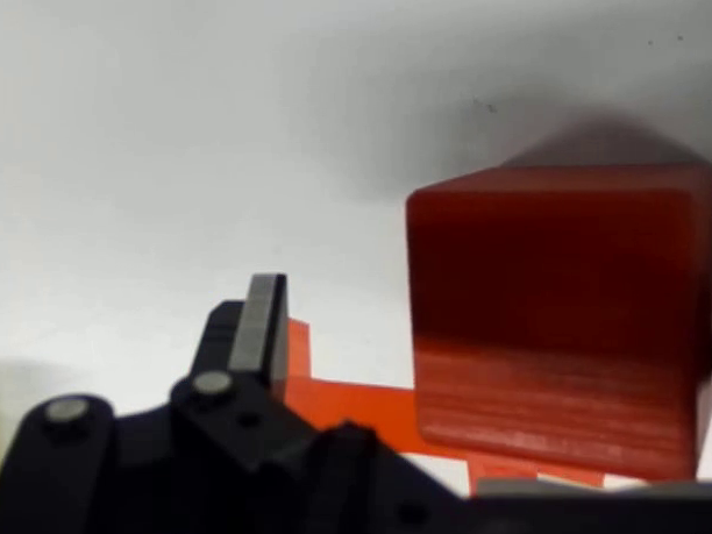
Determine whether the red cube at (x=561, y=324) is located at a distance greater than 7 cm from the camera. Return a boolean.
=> true
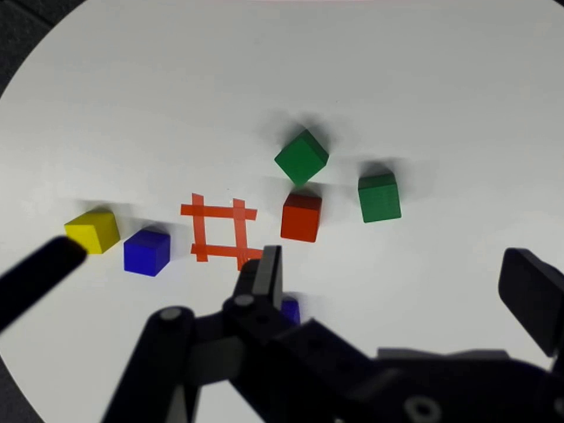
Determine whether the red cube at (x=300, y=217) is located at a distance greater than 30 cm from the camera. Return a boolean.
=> true
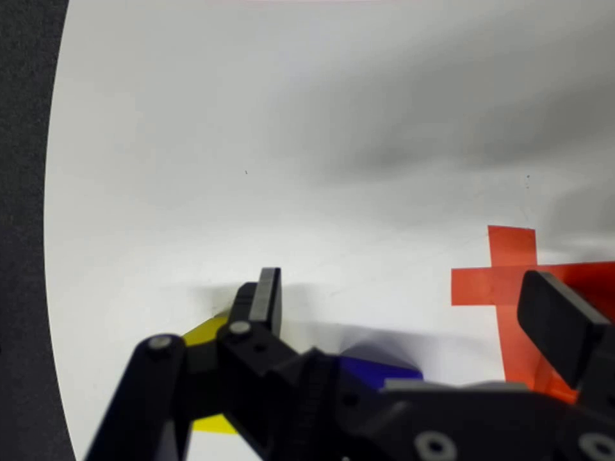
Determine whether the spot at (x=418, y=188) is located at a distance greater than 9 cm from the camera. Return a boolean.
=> true
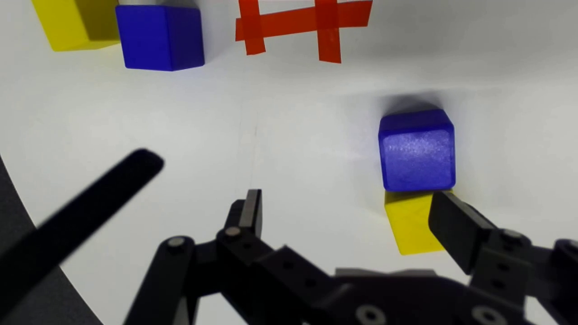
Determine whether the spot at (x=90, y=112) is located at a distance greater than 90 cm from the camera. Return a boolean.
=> false
